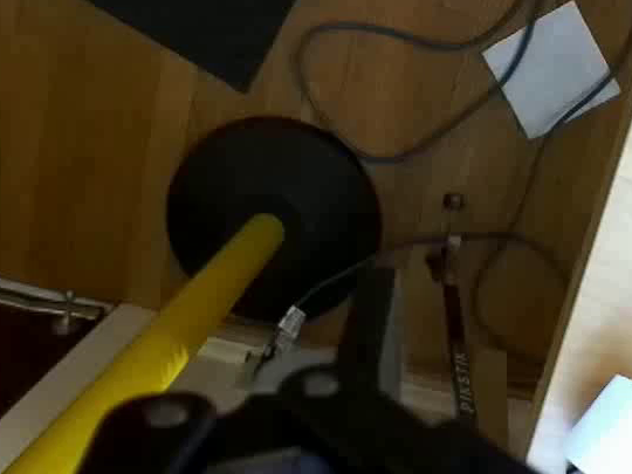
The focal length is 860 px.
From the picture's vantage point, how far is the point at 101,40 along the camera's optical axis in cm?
148.3

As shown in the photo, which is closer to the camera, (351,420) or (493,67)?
(351,420)

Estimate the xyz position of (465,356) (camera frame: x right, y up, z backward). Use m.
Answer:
(0.204, -0.164, -1.171)

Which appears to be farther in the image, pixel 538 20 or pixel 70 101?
pixel 70 101

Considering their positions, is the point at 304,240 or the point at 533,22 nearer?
the point at 533,22

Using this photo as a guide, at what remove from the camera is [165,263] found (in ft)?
5.256

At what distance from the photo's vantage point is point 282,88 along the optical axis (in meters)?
1.450

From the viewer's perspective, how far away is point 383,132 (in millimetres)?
1441

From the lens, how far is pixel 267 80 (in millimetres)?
1450

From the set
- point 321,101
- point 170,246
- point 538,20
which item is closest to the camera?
point 538,20

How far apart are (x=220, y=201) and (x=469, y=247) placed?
0.432 metres

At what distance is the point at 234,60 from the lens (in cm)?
144.9

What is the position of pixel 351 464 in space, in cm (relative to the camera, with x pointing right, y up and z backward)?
(0.4, -2.6, -10.0)

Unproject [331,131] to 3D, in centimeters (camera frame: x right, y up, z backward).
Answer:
(2.8, 17.8, -145.9)

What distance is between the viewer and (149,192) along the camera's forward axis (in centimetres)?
156.1

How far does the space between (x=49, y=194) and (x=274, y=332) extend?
1.507 feet

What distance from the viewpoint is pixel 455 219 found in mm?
1463

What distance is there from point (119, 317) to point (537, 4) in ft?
2.898

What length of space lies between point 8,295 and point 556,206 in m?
0.950

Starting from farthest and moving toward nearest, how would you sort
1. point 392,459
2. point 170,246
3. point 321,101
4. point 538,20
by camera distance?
point 170,246
point 321,101
point 538,20
point 392,459

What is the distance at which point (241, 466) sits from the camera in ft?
0.376

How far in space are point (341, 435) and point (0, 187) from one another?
1608 millimetres

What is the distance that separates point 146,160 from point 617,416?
1076 mm
